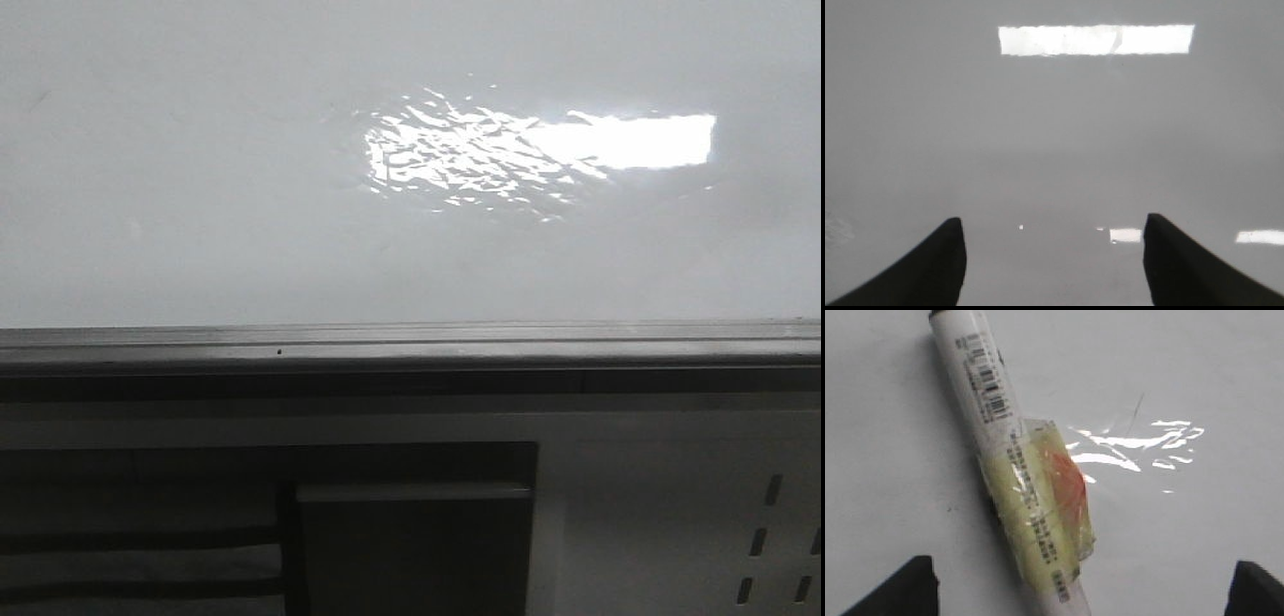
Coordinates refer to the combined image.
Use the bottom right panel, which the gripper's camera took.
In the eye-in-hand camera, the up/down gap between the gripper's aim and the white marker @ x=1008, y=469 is 1.1 cm up.
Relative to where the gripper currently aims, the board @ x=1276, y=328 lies 7.2 cm right and 4.4 cm up.
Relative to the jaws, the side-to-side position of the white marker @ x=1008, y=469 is 2.1 cm left.
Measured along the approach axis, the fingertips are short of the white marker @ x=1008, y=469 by 4.5 cm.
